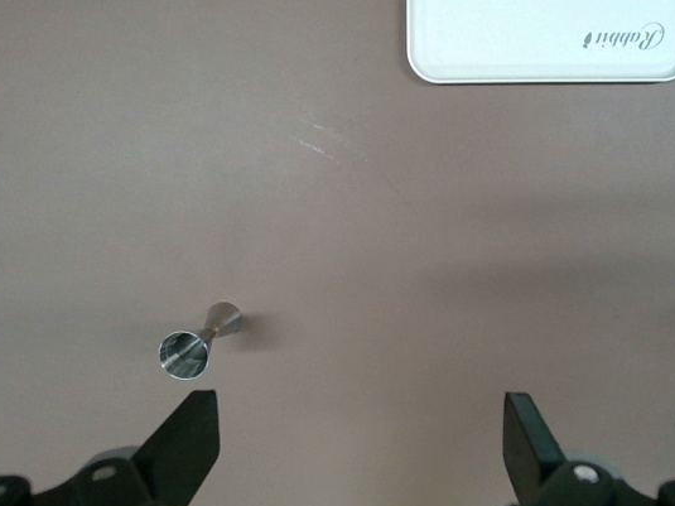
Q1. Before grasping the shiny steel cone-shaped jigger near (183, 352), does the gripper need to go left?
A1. Yes

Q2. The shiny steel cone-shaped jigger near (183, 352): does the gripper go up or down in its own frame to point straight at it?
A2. Down

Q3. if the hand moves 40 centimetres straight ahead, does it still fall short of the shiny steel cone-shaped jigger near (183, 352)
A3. No

